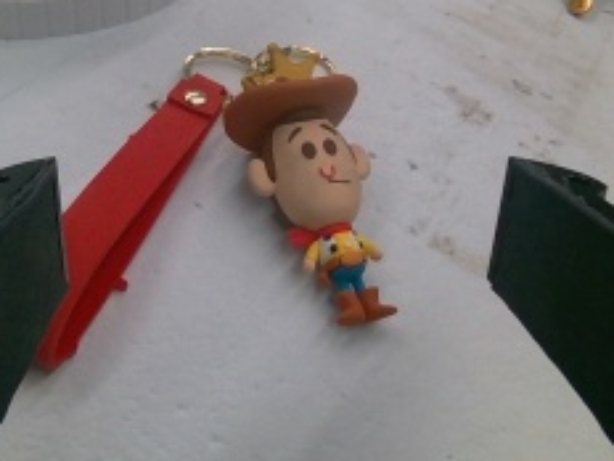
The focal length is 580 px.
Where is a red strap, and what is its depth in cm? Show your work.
Position in the image: (123, 218)
Edges: (77, 196), (146, 234)
Span in pixels = sqrt((146 - 77)^2 + (234 - 196)^2) = 79 px
Real span ≈ 2.2 cm
Depth = focal length * real span / span in pixels = 580 * 2.2 / 79 = 16.2 cm
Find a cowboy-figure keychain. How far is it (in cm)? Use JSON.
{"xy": [316, 186], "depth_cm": 15.2}
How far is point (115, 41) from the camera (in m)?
0.215
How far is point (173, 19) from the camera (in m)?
0.229
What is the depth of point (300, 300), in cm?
15.2
